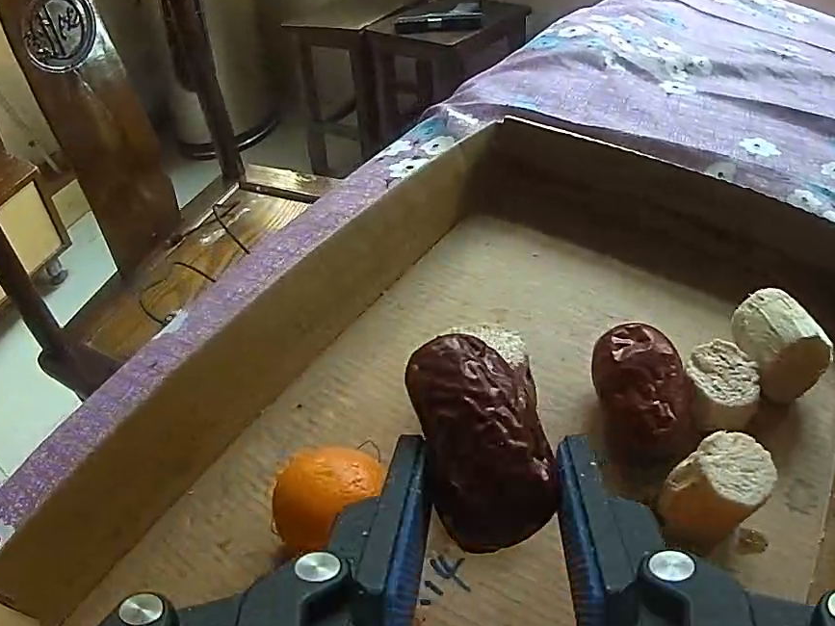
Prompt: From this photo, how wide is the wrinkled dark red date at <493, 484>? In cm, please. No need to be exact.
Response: 2 cm wide.

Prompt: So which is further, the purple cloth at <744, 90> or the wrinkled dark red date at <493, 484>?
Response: The purple cloth, I'd say.

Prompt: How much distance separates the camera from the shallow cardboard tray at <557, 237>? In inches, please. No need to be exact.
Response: It's 11 in away.

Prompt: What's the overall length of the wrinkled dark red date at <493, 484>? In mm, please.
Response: It's about 43 mm long.

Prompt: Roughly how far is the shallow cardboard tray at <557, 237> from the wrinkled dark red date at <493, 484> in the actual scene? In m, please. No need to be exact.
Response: Around 0.18 m, point to point.

